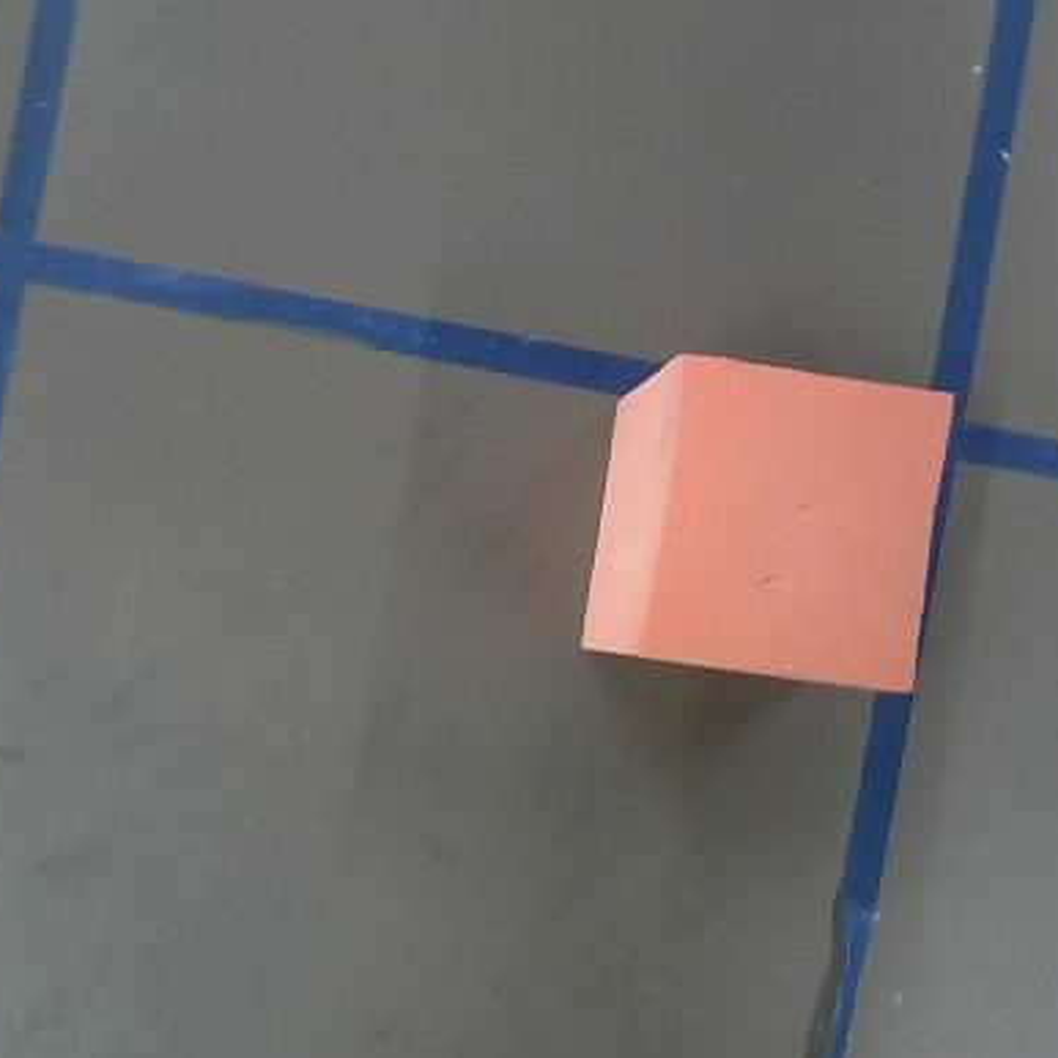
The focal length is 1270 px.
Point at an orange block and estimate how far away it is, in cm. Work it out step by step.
Pixel: (766, 533)
Opposite edges: (606, 497), (928, 543)
Span in pixels = √((928 − 606)² + (543 − 497)²) = 325 px
True span ≈ 7.3 cm
Distance = focal length × true span ÷ span in pixels = 1270 × 7.3 ÷ 325 = 28.5 cm
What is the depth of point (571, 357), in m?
0.313
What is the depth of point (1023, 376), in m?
0.318
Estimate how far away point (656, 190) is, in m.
0.313
